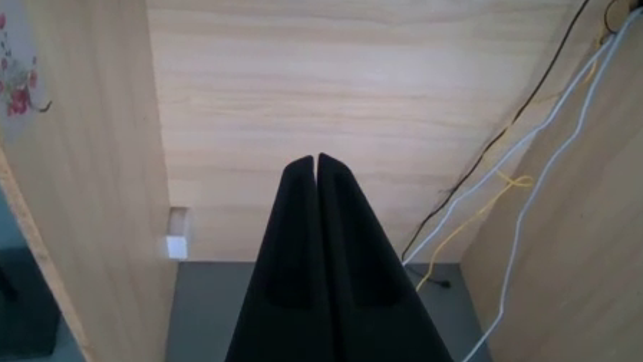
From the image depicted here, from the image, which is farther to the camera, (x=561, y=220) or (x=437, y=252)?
(x=437, y=252)

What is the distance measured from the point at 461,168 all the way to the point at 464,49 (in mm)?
297

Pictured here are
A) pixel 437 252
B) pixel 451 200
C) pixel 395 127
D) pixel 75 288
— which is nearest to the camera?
pixel 75 288

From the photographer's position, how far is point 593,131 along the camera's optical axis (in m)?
0.860

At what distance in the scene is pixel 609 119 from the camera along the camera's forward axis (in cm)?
83.1

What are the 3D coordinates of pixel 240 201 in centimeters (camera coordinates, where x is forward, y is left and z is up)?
(104.9, 17.7, -5.0)

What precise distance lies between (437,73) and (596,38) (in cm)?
25.7

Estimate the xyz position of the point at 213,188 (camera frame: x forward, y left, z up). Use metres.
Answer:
(1.008, 0.229, -0.020)

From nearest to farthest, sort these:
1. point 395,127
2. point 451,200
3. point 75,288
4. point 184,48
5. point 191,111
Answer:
point 75,288 → point 184,48 → point 191,111 → point 395,127 → point 451,200

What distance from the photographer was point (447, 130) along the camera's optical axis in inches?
38.55

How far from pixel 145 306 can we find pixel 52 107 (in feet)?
1.621

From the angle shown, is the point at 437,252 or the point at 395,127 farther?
the point at 437,252

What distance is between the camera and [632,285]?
773 millimetres

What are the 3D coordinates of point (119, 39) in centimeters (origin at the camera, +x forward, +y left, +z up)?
(57.8, 24.8, 17.4)

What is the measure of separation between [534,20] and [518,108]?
0.183m

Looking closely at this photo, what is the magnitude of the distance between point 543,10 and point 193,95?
1.984ft

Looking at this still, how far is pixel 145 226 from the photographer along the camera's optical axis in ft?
2.500

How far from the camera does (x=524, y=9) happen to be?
0.815 m

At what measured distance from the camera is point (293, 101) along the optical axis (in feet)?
2.887

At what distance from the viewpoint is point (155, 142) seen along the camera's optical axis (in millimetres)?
832

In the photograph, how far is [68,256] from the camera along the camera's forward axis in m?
0.427

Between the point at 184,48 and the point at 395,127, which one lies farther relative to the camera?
the point at 395,127

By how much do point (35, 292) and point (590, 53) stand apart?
1.177 metres
